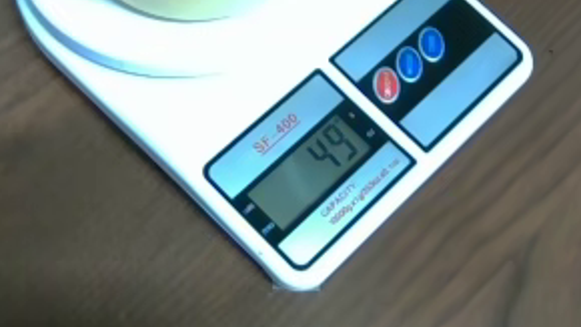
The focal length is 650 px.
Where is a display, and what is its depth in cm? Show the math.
Pixel: (331, 149)
Edges: (291, 153), (326, 189)
Size in pixels = sqrt((326 - 291)^2 + (189 - 153)^2) = 50 px
Physical size: about 1.9 cm
Depth = focal length * physical size / size in pixels = 650 * 1.9 / 50 = 24.7 cm
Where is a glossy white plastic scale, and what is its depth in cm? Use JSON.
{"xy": [185, 79], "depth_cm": 26.0}
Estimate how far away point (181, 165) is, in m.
0.249
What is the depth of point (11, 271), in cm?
25.5
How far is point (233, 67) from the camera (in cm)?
25.8
